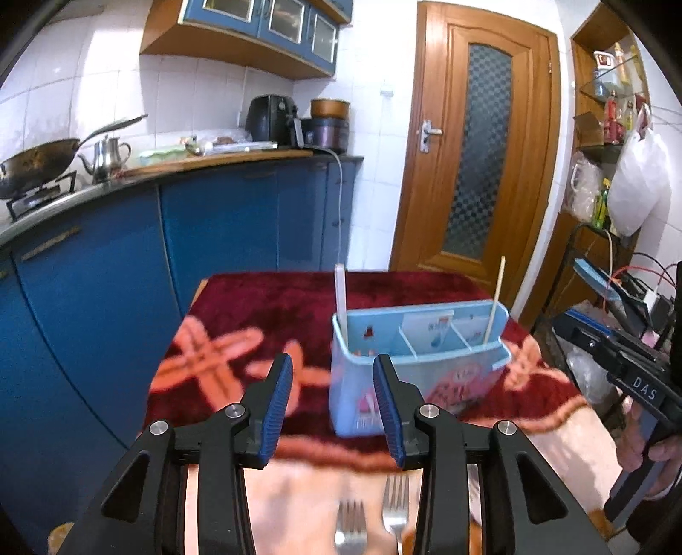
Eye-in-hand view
Point (418, 348) is it farther from camera than point (384, 126)?

no

Find the depth of point (301, 280). (in centimeters) Number only.

47.3

If I'm looking through this camera, how far away is point (290, 166), in centimeters? Number only.

90.3

Please tell me the depth of point (336, 98) as seen from the camera. (in centimeters) Number only.

130.6

